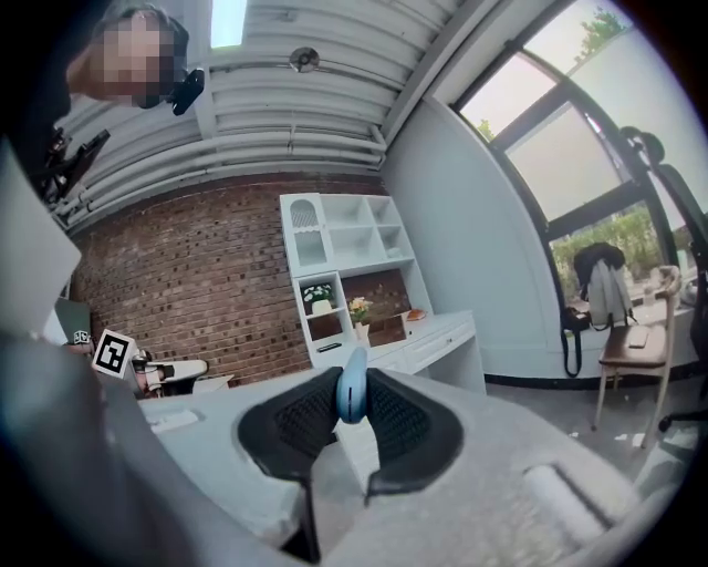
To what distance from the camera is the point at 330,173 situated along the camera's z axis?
1737mm

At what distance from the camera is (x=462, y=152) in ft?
3.283

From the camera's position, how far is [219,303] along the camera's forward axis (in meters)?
1.038

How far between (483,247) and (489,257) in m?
0.087

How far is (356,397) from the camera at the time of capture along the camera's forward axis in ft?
0.297

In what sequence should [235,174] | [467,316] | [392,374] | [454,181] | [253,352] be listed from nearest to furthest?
[392,374] < [467,316] < [253,352] < [454,181] < [235,174]

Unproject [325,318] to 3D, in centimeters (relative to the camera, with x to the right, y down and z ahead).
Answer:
(-24.0, 28.3, 130.9)

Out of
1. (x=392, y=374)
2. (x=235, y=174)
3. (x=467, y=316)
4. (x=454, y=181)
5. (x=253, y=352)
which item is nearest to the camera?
(x=392, y=374)

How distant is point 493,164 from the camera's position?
0.828 meters

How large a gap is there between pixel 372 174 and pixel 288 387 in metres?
2.440

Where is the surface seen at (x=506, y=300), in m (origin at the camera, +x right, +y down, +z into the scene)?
(1.092, 0.126, 0.964)

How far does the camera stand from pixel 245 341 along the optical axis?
1044 millimetres

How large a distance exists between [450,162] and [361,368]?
1700 millimetres

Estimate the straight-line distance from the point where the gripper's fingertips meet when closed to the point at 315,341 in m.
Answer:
1.137

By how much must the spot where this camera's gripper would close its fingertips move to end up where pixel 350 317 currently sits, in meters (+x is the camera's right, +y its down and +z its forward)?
(-0.033, 0.189, 1.062)

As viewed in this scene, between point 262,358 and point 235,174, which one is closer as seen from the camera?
point 262,358

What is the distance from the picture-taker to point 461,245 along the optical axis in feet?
4.048

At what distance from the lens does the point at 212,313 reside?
3.288ft

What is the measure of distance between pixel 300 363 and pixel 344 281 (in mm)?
756

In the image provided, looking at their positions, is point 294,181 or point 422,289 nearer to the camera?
point 422,289

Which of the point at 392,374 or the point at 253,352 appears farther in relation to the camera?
the point at 253,352

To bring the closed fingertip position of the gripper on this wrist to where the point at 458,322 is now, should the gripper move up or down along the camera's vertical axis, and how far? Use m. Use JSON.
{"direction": "down", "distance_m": 0.188}

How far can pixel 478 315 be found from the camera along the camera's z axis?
1182mm

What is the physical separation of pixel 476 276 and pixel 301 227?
138.2cm

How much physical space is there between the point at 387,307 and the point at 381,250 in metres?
0.551

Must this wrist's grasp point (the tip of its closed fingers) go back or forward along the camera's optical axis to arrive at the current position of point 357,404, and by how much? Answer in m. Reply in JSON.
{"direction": "back", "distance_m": 0.018}

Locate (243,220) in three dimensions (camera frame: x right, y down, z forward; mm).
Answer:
(-980, -547, 1252)
